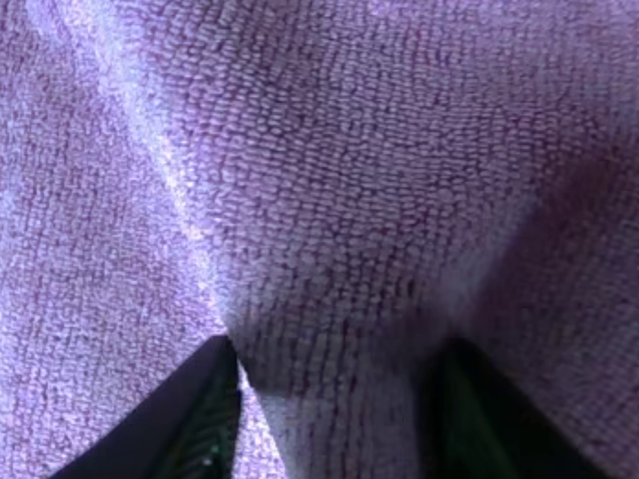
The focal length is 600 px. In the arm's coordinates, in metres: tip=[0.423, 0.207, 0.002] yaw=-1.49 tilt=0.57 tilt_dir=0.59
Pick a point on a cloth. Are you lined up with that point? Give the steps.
Cloth: at (149, 129)
Going straight down, the gripper lands at: (336, 385)
Error right in the picture ~ -0.034 m
Error up in the picture ~ 0.042 m
Picture right, in the arm's axes = (cos(yaw), sin(yaw)) = (cos(-1.49), sin(-1.49)) = (0.081, -0.997)
Picture up, in the arm's axes = (-sin(yaw), cos(yaw)) = (0.997, 0.081)
Move = error right * picture right + error up * picture up = -0.034 * (0.081, -0.997) + 0.042 * (0.997, 0.081) = (0.039, 0.037) m
Goal = tip + move = (0.423, 0.207) + (0.039, 0.037) = (0.462, 0.244) m
Distance to move = sqrt(0.039**2 + 0.037**2) = 0.054 m
Lined up (within 0.02 m)? 0.054 >= 0.02, so no
